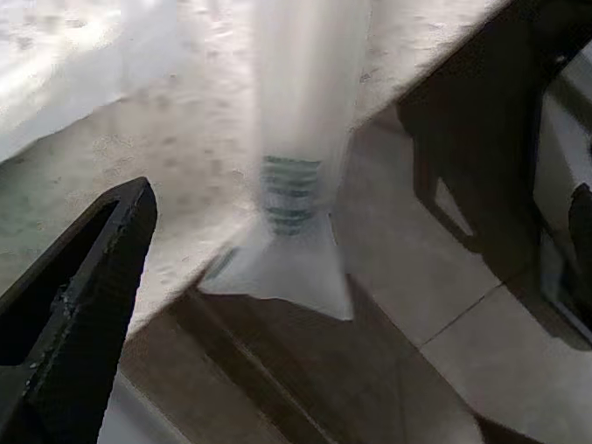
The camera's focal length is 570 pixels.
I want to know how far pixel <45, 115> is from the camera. 14 centimeters
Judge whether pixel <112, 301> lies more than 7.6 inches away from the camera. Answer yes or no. no
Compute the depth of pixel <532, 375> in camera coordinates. 98 centimeters
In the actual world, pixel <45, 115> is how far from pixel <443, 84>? 86 centimeters
